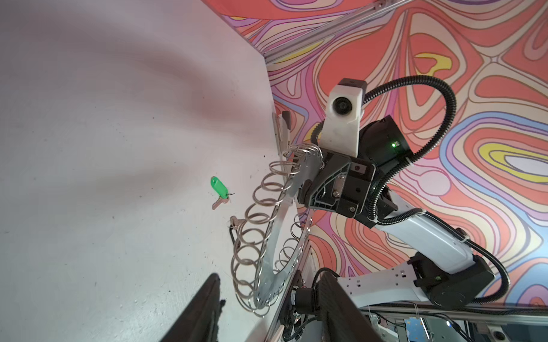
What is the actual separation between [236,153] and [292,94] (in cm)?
47.7

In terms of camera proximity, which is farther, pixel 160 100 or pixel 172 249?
pixel 160 100

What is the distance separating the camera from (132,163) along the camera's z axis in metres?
0.241

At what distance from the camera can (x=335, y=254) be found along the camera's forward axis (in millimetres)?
859

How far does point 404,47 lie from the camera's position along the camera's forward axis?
0.687m

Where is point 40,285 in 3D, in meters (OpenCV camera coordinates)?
(-0.186, 0.085, 0.157)

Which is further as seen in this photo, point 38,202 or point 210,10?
point 210,10

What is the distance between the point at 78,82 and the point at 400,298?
64.9 centimetres

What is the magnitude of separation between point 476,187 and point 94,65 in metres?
0.976

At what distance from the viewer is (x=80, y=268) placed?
180 mm

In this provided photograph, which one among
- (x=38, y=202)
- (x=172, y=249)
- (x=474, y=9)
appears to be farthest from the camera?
(x=474, y=9)

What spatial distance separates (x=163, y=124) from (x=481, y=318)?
1.087 m

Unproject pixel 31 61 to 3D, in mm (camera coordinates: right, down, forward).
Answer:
(-216, -91, 175)

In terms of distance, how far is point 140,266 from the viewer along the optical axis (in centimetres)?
22.8

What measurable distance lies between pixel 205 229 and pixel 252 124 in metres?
0.329

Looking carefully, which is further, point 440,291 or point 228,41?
point 228,41

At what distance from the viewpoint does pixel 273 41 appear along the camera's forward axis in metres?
0.754

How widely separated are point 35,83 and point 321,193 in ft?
0.946

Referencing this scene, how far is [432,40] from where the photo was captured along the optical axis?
0.659 meters

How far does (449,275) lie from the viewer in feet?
1.291

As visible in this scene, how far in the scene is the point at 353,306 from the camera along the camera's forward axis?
0.073 meters

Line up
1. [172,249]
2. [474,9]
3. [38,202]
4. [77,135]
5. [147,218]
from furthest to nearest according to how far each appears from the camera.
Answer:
[474,9], [172,249], [147,218], [77,135], [38,202]

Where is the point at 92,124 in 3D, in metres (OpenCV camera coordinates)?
(-0.192, -0.046, 0.210)
